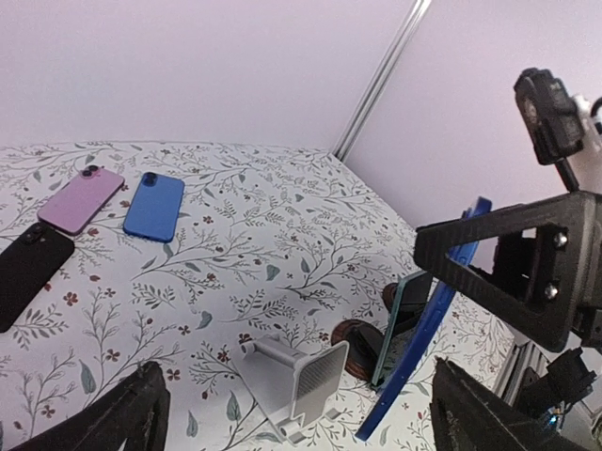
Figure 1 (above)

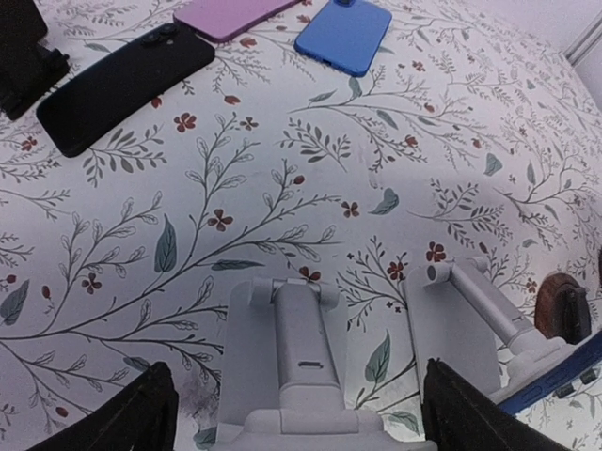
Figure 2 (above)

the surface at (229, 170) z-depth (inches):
7.9
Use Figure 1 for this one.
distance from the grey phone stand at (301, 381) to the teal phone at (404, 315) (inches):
5.8
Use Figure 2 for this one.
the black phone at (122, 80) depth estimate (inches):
8.2
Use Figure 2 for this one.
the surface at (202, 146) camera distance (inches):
8.1
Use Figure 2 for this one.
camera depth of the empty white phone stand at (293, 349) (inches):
4.3
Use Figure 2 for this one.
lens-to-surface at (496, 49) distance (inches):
14.2
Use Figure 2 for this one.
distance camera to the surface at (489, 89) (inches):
12.1
